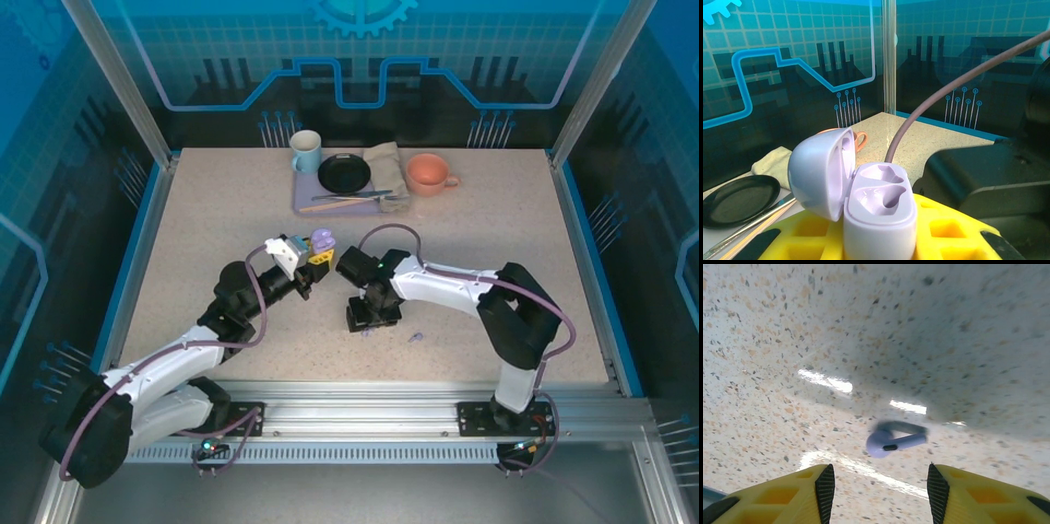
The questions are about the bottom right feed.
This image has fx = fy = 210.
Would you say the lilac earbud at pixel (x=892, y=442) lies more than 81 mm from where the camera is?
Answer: yes
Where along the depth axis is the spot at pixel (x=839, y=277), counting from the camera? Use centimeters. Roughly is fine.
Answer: 9 cm
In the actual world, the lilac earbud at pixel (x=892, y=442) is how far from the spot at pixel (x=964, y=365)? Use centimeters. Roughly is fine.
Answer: 5 cm
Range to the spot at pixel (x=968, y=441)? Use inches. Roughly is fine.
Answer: 4 in
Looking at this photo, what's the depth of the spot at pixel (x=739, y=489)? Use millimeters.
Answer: 172 mm
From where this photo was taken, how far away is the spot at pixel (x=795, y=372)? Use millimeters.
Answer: 116 mm
